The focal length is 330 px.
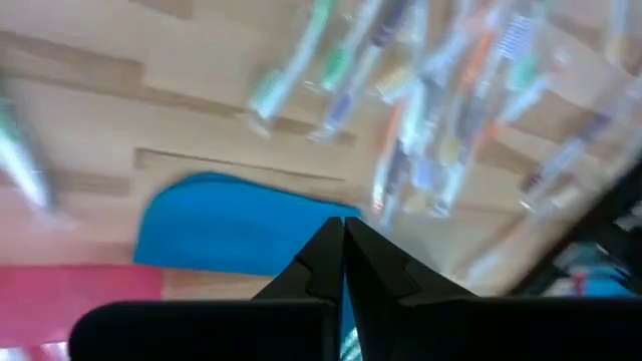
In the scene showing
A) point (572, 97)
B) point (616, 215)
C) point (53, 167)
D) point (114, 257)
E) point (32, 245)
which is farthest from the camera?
point (616, 215)

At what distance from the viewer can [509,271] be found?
50.4cm

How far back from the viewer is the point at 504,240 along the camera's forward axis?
440 millimetres

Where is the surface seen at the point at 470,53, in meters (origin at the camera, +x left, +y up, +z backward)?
(-0.116, 0.096, -0.248)

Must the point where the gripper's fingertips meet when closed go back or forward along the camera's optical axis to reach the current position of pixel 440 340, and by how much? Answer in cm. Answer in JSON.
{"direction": "back", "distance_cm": 6.6}

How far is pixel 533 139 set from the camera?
0.337 meters

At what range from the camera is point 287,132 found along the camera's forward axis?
24.4 cm

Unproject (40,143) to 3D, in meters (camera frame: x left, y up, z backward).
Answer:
(0.168, 0.021, -0.196)

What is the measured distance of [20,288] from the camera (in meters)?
0.242

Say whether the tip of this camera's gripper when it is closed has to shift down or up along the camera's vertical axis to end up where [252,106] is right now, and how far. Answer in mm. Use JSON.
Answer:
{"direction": "up", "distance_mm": 68}

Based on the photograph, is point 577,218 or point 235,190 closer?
point 235,190

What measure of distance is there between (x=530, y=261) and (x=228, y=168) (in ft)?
1.626

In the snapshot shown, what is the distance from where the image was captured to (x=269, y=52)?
0.678 ft

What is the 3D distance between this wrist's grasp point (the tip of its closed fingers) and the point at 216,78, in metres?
0.147

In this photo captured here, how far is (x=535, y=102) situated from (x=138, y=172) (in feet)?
1.131

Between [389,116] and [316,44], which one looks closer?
[316,44]

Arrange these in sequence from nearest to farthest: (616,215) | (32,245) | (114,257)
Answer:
(32,245), (114,257), (616,215)

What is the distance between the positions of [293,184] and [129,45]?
0.148m

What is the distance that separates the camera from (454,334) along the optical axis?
0.130 ft

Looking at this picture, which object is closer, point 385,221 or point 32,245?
point 32,245

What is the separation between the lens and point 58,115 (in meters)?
0.190

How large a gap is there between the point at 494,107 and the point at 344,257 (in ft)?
0.871

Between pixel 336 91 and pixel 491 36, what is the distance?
126 millimetres

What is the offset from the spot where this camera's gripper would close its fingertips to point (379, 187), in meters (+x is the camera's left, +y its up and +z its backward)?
(-0.045, 0.011, -0.195)

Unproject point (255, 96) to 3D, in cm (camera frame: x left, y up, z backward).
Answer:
(4.3, 5.5, -22.0)

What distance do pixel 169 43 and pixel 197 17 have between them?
0.022 m

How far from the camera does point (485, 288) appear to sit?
1.685 ft
